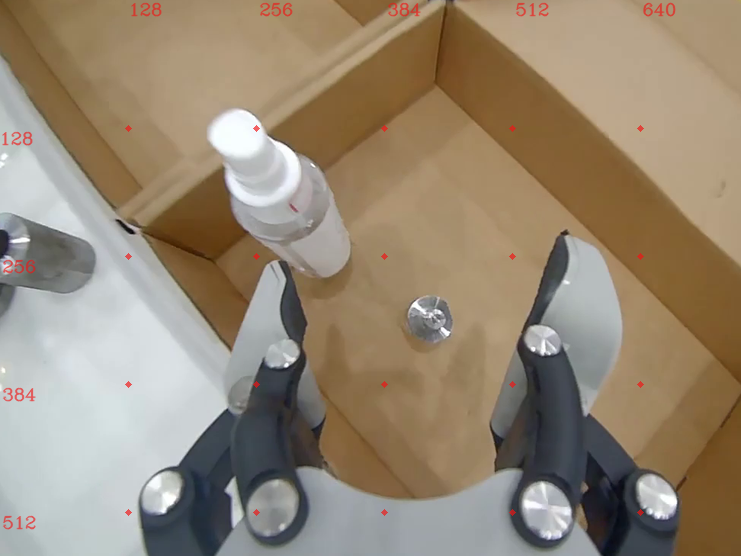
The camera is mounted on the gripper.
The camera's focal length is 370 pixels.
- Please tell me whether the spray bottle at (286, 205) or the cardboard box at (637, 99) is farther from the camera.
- The cardboard box
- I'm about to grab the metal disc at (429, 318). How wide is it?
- 2.8 cm
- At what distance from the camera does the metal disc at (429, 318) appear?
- 22.1 cm
